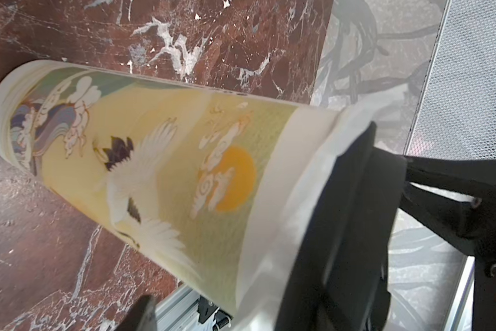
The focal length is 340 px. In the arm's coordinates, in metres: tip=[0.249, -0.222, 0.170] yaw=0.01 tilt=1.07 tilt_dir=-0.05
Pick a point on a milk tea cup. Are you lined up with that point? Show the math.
Milk tea cup: at (163, 158)
Spot straight below the gripper: (147, 261)
Error right in the image ≈ 0.015 m
Error up in the image ≈ 0.028 m
Image right, in the arm's axes = (cos(yaw), sin(yaw)) = (cos(0.01), sin(0.01)) = (1.000, 0.010)
Image up, in the arm's axes = (-sin(yaw), cos(yaw)) = (-0.010, 1.000)
Move = error right · image right + error up · image up = 0.015 · (1.000, 0.010) + 0.028 · (-0.010, 1.000) = (0.015, 0.028) m
Target = tip + move = (0.249, -0.222) + (0.015, 0.028) = (0.264, -0.194) m
Length of the move = √(0.015² + 0.028²) = 0.032 m
Lined up (within 0.02 m)? 0.032 ≥ 0.02, so no
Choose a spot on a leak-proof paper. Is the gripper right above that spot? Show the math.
Leak-proof paper: at (277, 267)
Spot straight below the gripper: (147, 261)
Error right in the image ≈ 0.003 m
Error up in the image ≈ 0.019 m
Image right, in the arm's axes = (cos(yaw), sin(yaw)) = (cos(0.01), sin(0.01)) = (1.000, 0.010)
Image up, in the arm's axes = (-sin(yaw), cos(yaw)) = (-0.010, 1.000)
Move = error right · image right + error up · image up = 0.003 · (1.000, 0.010) + 0.019 · (-0.010, 1.000) = (0.003, 0.019) m
Target = tip + move = (0.249, -0.222) + (0.003, 0.019) = (0.252, -0.203) m
Length of the move = √(0.003² + 0.019²) = 0.019 m
Lined up (within 0.02 m)? 0.019 < 0.02, so yes
